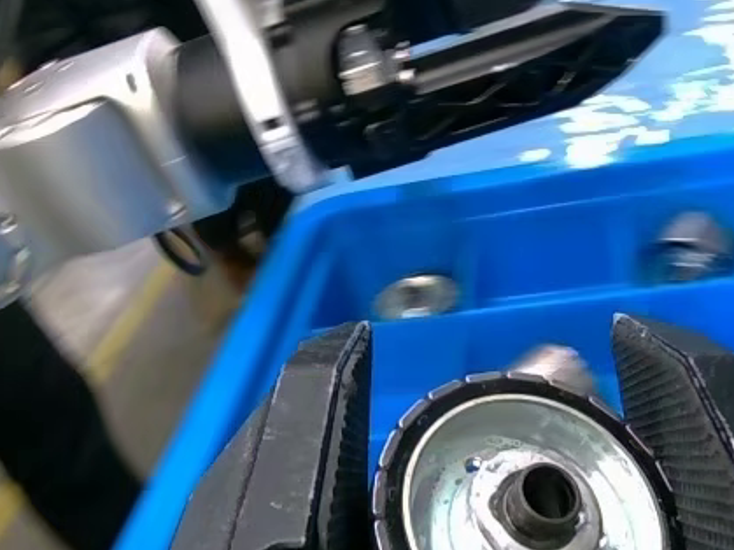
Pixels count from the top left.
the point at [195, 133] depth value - 0.199 meters
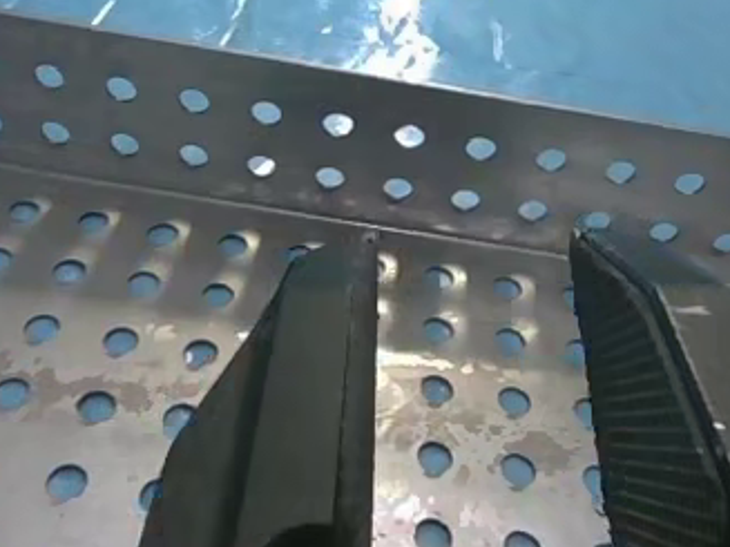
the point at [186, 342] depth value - 0.164 meters
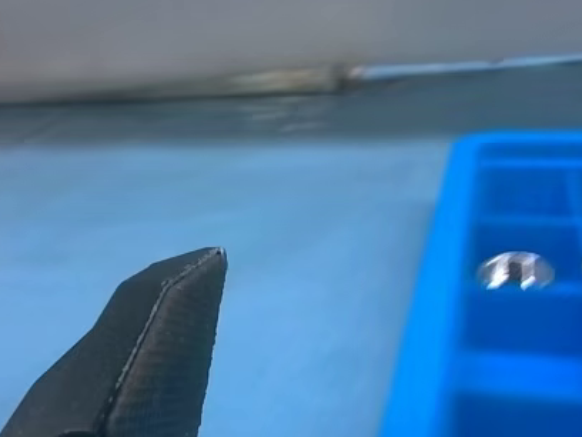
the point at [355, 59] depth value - 0.608 meters
